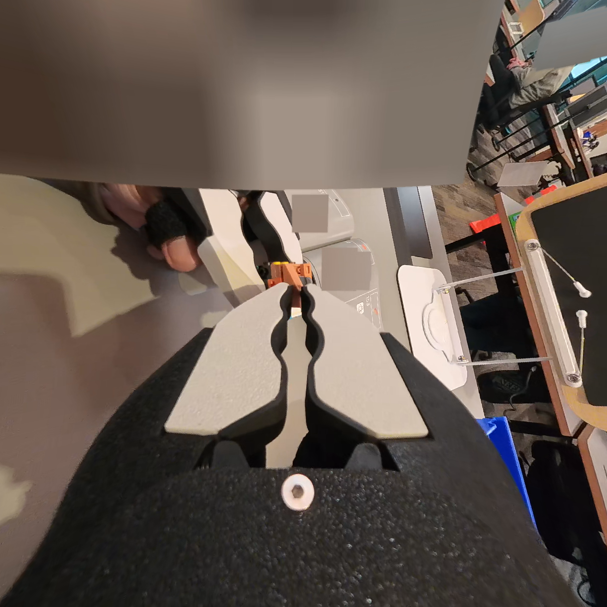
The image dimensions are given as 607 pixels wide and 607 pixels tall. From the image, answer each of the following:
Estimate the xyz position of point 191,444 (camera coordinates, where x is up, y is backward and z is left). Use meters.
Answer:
(-0.032, -0.060, 0.026)

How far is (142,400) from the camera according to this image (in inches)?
2.71

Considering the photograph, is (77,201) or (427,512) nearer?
(427,512)

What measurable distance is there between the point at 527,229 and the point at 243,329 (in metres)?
0.507

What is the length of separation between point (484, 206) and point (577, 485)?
315.0 cm

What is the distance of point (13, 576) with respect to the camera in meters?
0.155

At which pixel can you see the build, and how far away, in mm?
(283, 273), 149 mm

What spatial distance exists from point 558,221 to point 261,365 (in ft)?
1.692

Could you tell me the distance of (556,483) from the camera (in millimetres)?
1477

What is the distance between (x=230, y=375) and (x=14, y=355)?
0.199 meters

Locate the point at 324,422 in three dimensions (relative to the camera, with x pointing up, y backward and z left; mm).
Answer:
(-31, -71, -5)

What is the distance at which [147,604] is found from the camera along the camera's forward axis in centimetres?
3.7

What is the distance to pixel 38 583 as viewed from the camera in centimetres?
4.1

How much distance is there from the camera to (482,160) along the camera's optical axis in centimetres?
388.2

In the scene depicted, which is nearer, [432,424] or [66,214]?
[432,424]

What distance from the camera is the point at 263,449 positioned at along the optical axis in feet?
0.853

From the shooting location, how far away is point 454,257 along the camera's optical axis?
262.5 cm
